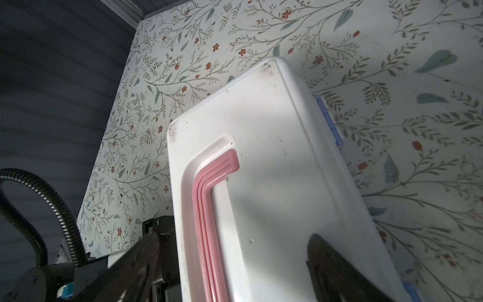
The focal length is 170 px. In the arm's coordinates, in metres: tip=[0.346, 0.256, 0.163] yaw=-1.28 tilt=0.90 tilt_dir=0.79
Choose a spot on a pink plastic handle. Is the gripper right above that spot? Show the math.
Pink plastic handle: pixel (225, 165)
Where the gripper would land: (249, 236)
Gap right in the picture ≈ -0.021 m
Gap up in the picture ≈ 0.048 m
Picture right, in the arm's axes = (cos(yaw), sin(yaw)) = (cos(-1.28), sin(-1.28)) = (0.287, -0.958)
Picture up, in the arm's axes = (-sin(yaw), cos(yaw)) = (0.958, 0.287)
Move = gap right · picture right + gap up · picture up = -0.021 · (0.287, -0.958) + 0.048 · (0.958, 0.287) = (0.040, 0.034) m
Target = tip + move = (0.346, 0.256) + (0.040, 0.034) = (0.386, 0.290) m
Distance to move = √(0.040² + 0.034²) = 0.052 m
Lined up (within 0.02 m)? 0.052 ≥ 0.02, so no
